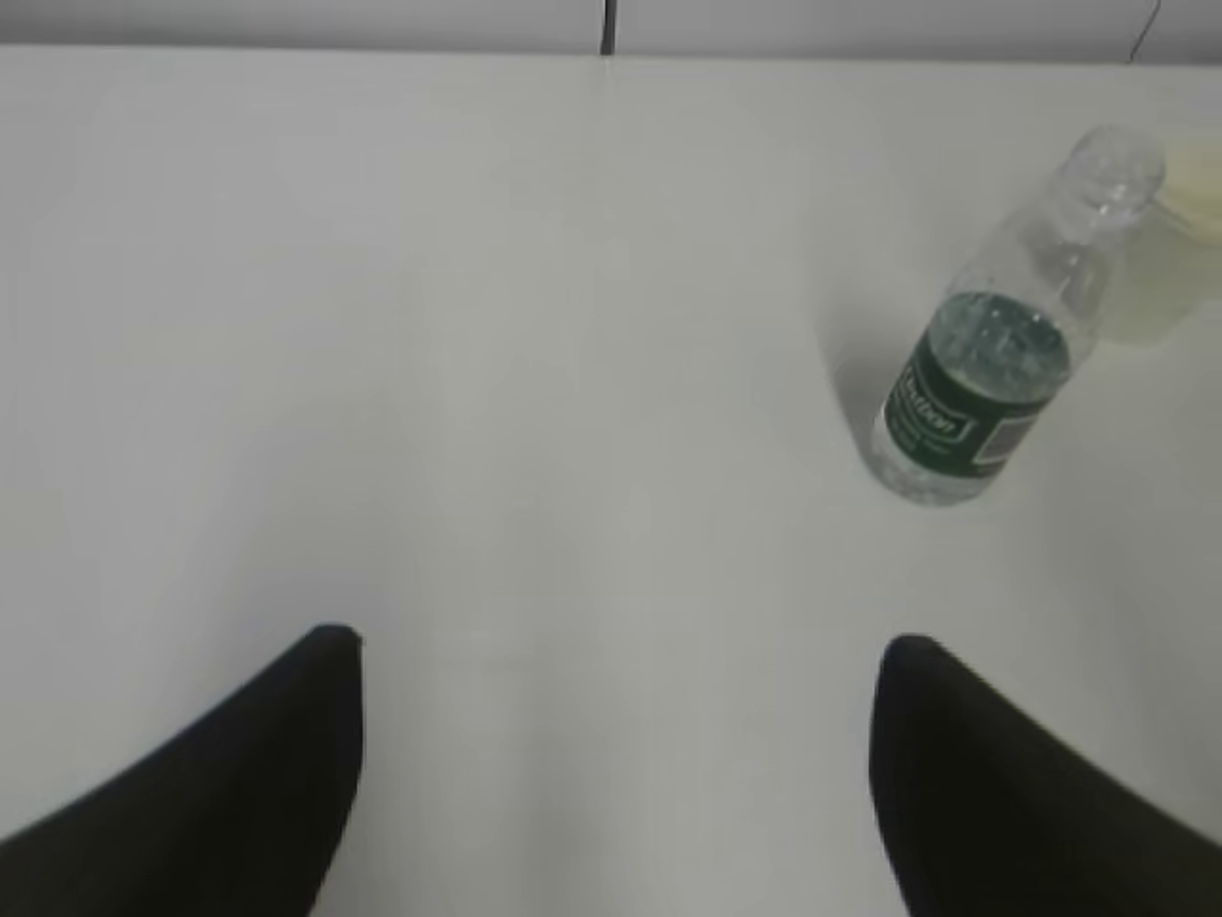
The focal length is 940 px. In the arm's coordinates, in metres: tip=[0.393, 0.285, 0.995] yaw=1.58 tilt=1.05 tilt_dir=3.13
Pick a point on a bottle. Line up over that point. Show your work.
Bottle: pixel (984, 371)
Where the gripper would land: below the image
Error right in the image ≈ 0.144 m
Error up in the image ≈ 0.192 m
Image right, in the arm's axes = (cos(yaw), sin(yaw)) = (cos(1.58), sin(1.58)) = (-0.009, 1.000)
Image up, in the arm's axes = (-sin(yaw), cos(yaw)) = (-1.000, -0.009)
Move = error right * image right + error up * image up = 0.144 * (-0.009, 1.000) + 0.192 * (-1.000, -0.009) = (-0.193, 0.142) m
Goal = tip + move = (0.393, 0.285) + (-0.193, 0.142) = (0.200, 0.427) m
Distance to move = sqrt((-0.193)^2 + 0.142^2) = 0.240 m
Lined up already (within 0.02 m)? 0.240 >= 0.02, so no
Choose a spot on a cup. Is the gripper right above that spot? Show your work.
Cup: pixel (1177, 256)
Where the gripper would land: below the image
Error right in the image ≈ 0.273 m
Error up in the image ≈ 0.300 m
Image right, in the arm's axes = (cos(yaw), sin(yaw)) = (cos(1.58), sin(1.58)) = (-0.009, 1.000)
Image up, in the arm's axes = (-sin(yaw), cos(yaw)) = (-1.000, -0.009)
Move = error right * image right + error up * image up = 0.273 * (-0.009, 1.000) + 0.300 * (-1.000, -0.009) = (-0.302, 0.270) m
Goal = tip + move = (0.393, 0.285) + (-0.302, 0.270) = (0.091, 0.555) m
Distance to move = sqrt((-0.302)^2 + 0.270^2) = 0.405 m
Lined up (within 0.02 m)? 0.405 >= 0.02, so no
